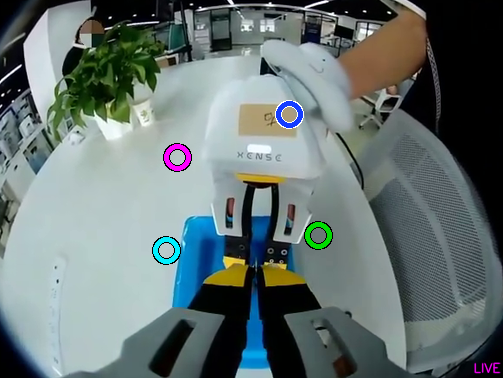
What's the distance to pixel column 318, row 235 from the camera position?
247 mm
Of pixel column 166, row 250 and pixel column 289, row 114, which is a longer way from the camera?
Pixel column 166, row 250
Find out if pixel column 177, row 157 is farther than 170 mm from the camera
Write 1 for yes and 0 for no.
1
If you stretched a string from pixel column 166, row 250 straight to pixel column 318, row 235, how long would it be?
219 mm
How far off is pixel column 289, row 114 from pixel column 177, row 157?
339 mm
